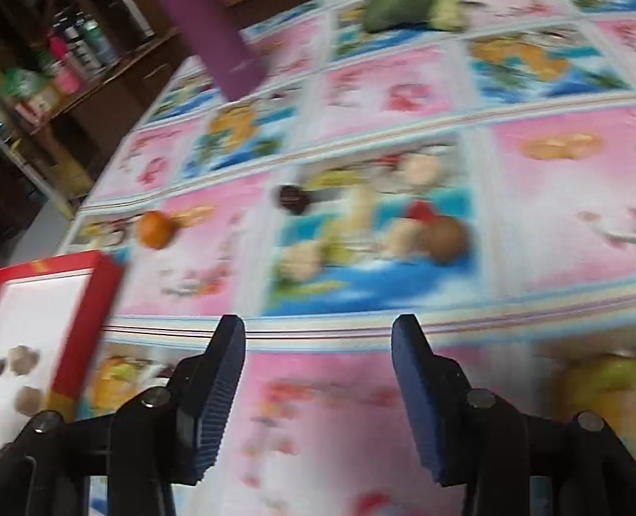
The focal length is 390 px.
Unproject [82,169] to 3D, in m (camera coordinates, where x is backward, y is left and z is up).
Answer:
(-1.841, 1.326, 0.474)

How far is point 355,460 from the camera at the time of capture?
152 millimetres

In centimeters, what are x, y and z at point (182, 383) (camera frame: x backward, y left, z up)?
(-8.3, 3.1, -3.0)

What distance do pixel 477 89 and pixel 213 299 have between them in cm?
24.5

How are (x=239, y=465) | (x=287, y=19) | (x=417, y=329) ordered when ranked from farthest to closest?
1. (x=287, y=19)
2. (x=239, y=465)
3. (x=417, y=329)

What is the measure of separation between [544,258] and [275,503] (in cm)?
17.2

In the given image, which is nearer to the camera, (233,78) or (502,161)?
(502,161)

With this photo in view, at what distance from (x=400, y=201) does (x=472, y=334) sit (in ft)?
0.314

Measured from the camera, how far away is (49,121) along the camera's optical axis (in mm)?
1460

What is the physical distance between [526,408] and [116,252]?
13.87 inches

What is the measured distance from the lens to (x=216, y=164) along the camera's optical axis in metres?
0.347

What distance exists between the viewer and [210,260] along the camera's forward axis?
10.57 inches

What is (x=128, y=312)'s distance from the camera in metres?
0.277

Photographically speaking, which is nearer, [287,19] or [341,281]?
[341,281]

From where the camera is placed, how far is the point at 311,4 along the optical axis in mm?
467

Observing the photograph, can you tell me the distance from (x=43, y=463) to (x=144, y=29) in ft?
5.641

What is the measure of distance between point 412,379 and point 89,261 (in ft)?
1.009

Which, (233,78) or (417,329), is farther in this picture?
(233,78)

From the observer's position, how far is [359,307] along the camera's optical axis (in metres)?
0.197

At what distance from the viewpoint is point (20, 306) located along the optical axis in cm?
34.1

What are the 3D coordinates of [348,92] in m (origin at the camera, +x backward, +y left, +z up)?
(-0.327, -0.028, 0.149)

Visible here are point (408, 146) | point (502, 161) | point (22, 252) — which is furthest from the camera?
point (22, 252)

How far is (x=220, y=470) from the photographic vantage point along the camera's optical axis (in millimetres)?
171
